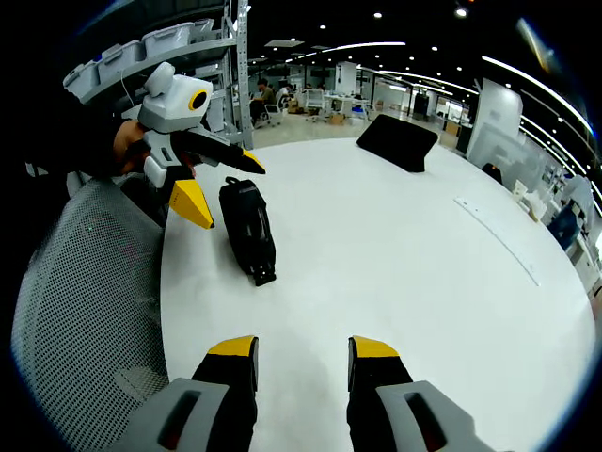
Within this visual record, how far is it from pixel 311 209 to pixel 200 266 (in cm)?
18.1

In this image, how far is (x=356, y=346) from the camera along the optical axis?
0.09 meters

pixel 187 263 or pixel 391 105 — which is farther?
pixel 391 105

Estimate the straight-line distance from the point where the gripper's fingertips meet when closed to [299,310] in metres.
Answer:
0.07

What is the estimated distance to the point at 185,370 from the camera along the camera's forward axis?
0.14m

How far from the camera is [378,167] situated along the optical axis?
43.1 centimetres

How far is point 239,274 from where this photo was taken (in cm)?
22.0

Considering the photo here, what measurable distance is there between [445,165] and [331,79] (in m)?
5.82

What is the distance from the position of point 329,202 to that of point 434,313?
8.85 inches

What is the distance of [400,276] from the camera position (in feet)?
0.71

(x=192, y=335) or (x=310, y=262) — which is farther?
(x=310, y=262)

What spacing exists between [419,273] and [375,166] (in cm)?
30.9

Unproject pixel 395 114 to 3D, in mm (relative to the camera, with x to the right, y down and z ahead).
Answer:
(2450, -3314, 4109)

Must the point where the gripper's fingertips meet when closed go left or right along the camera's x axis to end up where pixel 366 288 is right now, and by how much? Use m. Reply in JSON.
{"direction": "right", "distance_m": 0.065}

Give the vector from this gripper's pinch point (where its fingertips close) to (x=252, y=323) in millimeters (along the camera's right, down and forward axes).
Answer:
(-53, 20, 53)

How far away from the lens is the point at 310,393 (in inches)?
5.17

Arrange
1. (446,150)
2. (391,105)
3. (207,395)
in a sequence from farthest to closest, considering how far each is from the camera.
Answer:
(391,105) → (446,150) → (207,395)

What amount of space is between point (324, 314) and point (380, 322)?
0.06m

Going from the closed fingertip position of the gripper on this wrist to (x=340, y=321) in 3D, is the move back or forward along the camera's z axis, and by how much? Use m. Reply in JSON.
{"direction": "forward", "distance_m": 0.055}

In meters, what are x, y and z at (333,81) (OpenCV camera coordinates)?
(0.871, -4.525, 4.344)

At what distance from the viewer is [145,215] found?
10.66 inches

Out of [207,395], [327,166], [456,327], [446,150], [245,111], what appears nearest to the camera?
[207,395]

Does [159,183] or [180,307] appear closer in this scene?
[159,183]

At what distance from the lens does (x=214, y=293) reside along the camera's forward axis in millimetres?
201

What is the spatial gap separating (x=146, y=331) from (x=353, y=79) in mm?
6297

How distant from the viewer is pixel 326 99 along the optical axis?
362.4 cm

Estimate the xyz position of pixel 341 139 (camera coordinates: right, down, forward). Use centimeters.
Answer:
(12.6, -32.3, 58.0)
